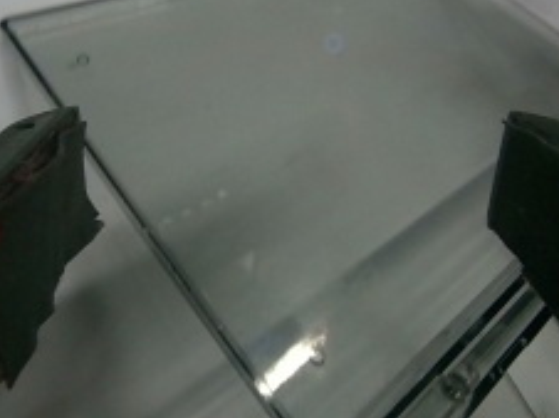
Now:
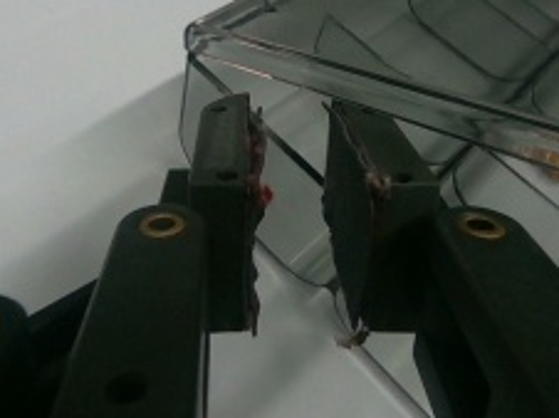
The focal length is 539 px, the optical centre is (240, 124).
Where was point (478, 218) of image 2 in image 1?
on the gripper
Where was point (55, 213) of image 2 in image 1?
out of view
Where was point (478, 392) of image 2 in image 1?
on the gripper
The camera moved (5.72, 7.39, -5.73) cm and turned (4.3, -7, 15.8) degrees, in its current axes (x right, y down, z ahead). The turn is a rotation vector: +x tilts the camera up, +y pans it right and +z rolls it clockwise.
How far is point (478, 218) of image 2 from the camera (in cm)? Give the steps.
In image 1: it moves with the camera, so can't triangulate
Depth ~ 7.1 cm
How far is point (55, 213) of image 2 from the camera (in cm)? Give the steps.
In image 1: out of view, so can't triangulate
Depth ~ 14.7 cm
